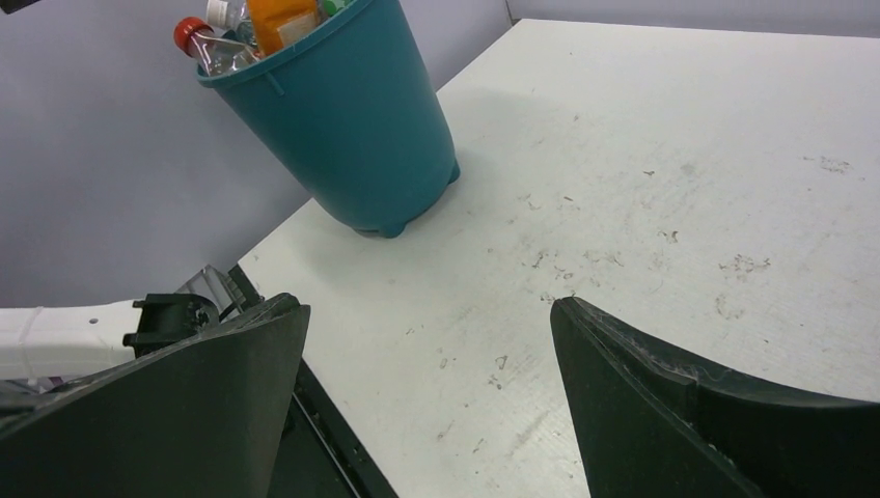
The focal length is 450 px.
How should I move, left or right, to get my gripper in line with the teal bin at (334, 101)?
left
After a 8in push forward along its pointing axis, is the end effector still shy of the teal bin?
yes
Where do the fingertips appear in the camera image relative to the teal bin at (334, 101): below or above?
below
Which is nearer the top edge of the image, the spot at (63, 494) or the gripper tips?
the gripper tips
